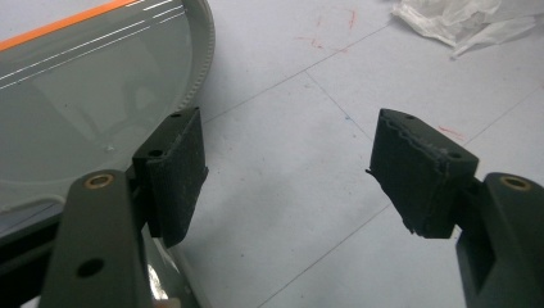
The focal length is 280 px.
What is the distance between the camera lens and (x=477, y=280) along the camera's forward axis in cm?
6.6

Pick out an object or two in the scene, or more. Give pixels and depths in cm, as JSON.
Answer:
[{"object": "dustpan", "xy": [77, 96], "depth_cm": 16.4}]

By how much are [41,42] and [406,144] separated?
227 mm

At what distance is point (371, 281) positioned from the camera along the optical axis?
0.12 meters

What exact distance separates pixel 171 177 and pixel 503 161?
6.52 inches

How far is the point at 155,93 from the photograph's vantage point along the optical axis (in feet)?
0.54

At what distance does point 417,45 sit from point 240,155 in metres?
0.14

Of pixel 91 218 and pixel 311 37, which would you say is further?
pixel 311 37

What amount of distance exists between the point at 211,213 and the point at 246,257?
27 mm

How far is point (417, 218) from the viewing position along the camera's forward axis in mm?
83

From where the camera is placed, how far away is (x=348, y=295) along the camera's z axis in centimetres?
11.7

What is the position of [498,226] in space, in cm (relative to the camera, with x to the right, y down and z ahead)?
(5.0, 1.6, 6.0)

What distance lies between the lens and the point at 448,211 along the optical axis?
7.8cm

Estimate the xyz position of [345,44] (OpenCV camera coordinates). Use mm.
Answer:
(50, -73, 185)

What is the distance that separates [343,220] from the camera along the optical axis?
132 millimetres

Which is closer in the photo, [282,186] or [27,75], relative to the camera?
[282,186]

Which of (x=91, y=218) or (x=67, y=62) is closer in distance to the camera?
(x=91, y=218)

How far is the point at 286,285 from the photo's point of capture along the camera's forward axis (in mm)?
119
